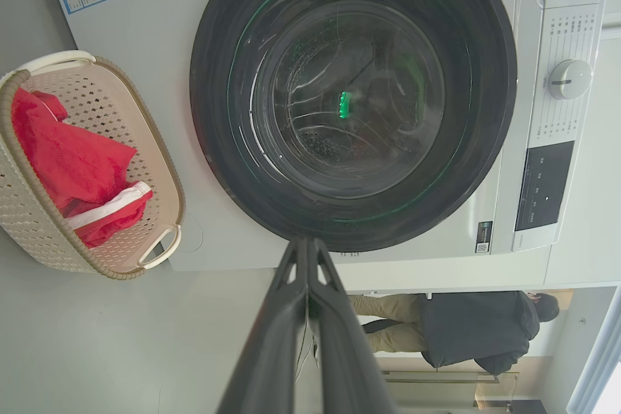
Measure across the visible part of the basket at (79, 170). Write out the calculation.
True size ~ 23.1 cm
Endpoints: (0, 224), (153, 122)
Size in the image = sqrt((153 - 0)**2 + (224 - 122)**2) = 184 px
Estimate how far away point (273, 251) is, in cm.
57.3
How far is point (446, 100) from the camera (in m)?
0.412
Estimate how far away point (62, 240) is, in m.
0.317
